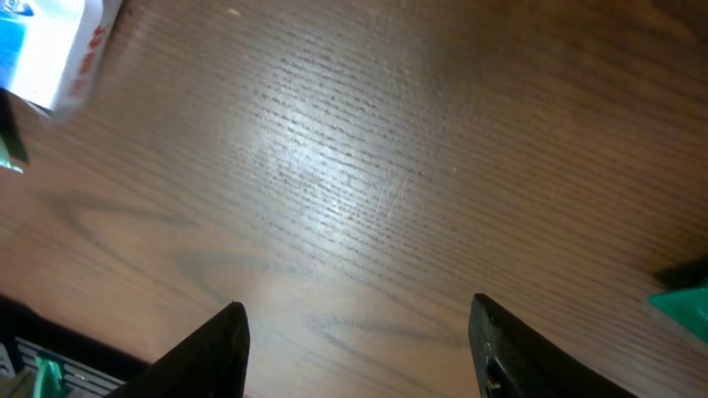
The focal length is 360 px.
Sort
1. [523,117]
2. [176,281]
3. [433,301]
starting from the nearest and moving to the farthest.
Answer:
[523,117]
[433,301]
[176,281]

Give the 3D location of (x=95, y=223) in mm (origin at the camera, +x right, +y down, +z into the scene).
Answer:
(-174, 18, 243)

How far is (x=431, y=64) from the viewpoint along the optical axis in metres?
0.144

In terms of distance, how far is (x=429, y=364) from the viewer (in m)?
0.243

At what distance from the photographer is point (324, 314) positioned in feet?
0.786

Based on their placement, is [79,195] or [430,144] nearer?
[430,144]

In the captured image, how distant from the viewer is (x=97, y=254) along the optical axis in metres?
0.261

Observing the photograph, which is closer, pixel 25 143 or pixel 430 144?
pixel 430 144

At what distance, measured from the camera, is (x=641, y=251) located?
0.545 ft

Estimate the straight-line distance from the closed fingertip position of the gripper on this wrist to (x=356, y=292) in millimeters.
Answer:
129

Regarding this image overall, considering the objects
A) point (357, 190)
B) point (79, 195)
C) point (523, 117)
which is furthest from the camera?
point (79, 195)

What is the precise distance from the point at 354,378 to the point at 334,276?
0.342 ft

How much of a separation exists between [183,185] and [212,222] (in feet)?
0.092

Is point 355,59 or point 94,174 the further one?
point 94,174

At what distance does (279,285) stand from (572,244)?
0.169m

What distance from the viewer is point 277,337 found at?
0.265 m

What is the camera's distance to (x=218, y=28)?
0.155m

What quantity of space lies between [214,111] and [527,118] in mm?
144

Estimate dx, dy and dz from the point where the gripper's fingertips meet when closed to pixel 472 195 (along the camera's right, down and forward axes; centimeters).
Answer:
(5.8, -3.6, 7.5)

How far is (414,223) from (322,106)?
0.075m

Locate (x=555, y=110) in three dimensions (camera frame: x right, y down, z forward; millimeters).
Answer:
(82, -35, 143)

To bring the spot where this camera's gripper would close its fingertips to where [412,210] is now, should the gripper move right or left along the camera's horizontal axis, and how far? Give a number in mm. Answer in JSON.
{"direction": "right", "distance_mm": 31}

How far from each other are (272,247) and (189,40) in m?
0.118

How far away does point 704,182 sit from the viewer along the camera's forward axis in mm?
145

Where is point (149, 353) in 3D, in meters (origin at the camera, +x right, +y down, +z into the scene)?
(-0.182, 0.141, 0.322)

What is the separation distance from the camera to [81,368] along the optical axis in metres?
0.328

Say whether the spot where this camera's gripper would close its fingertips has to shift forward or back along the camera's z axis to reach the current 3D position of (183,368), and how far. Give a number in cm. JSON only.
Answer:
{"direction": "back", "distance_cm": 3.3}
